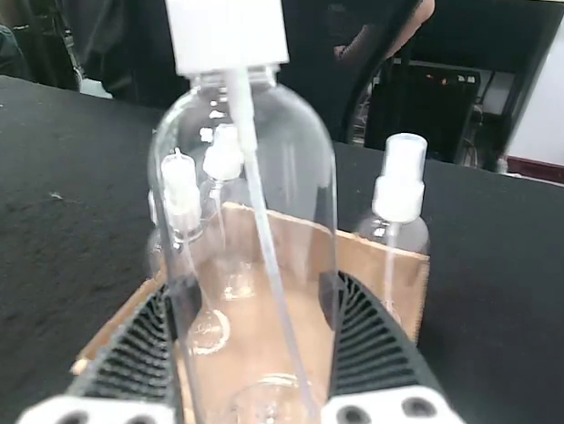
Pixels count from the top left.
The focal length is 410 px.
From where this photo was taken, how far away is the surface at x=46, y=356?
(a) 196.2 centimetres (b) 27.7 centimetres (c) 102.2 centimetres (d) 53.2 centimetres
b
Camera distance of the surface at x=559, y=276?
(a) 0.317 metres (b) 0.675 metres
a
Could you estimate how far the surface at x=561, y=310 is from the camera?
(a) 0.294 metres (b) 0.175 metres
a
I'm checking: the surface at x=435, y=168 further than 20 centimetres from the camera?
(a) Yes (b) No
a
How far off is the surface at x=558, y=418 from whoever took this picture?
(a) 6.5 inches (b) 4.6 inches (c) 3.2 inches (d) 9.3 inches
d
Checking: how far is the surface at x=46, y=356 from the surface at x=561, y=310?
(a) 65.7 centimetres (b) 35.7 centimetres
b
